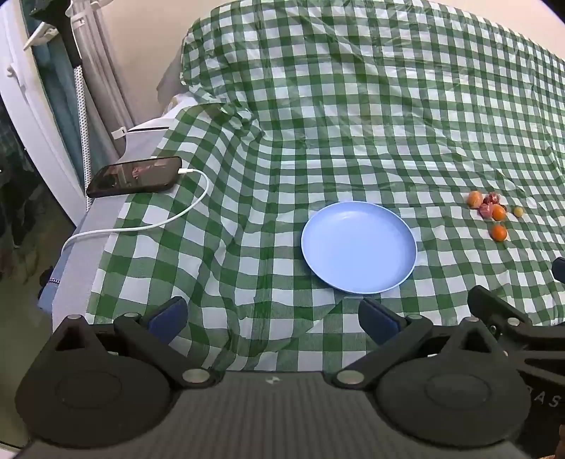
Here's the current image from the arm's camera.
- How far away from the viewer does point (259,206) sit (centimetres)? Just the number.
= 52.5
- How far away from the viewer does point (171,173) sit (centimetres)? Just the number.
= 36.5
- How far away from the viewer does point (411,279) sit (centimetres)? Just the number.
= 38.8
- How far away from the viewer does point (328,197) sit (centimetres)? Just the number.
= 53.8
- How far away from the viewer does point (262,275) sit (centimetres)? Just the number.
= 42.2
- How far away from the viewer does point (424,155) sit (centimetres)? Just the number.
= 59.4
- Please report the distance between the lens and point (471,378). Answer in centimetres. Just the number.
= 4.7
